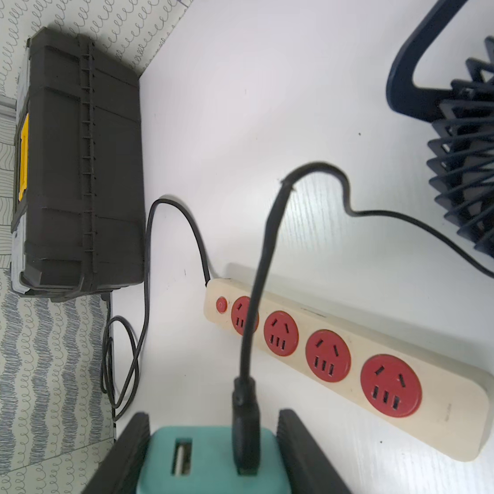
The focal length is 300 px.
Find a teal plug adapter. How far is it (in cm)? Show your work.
Position in the image: (193, 492)
Edge pixels: (138, 478), (287, 478)
Size in the image = 287 - 138 = 149 px
Real size ~ 3.7 cm
Distance = focal length * real size / size in the image = 300 * 3.7 / 149 = 7.4 cm
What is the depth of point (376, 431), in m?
0.229
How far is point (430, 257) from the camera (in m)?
0.209
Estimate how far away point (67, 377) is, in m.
0.646
